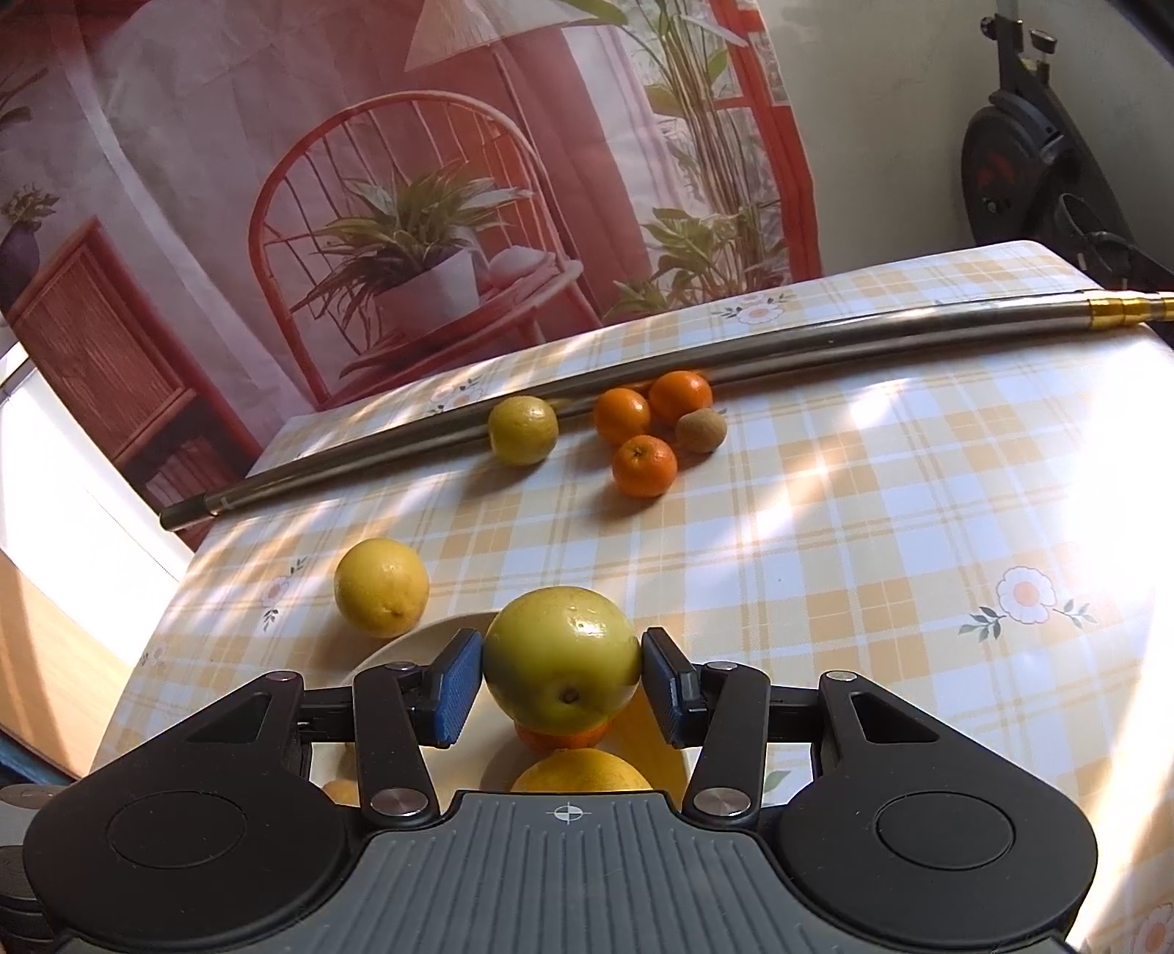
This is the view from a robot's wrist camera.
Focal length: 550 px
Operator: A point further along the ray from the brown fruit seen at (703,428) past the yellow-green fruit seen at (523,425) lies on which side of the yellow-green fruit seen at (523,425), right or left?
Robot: left
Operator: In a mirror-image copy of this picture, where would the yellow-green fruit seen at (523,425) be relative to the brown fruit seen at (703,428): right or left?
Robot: right
